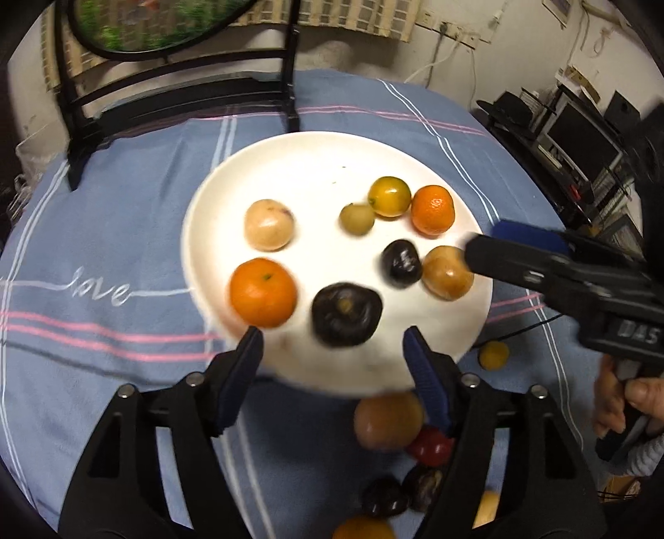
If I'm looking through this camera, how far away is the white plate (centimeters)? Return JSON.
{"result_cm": 25.2}
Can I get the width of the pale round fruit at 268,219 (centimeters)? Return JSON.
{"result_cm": 3.7}
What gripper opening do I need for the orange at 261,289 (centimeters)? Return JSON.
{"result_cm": 4.3}
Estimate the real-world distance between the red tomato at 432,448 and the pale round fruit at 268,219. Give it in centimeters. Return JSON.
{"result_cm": 19.3}
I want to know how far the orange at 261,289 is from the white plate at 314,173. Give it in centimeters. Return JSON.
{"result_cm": 15.7}
